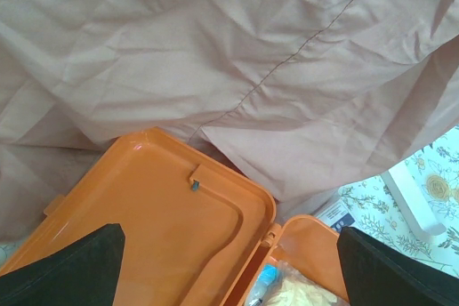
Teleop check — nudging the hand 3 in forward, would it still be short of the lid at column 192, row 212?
Yep.
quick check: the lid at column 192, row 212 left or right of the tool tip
Left.
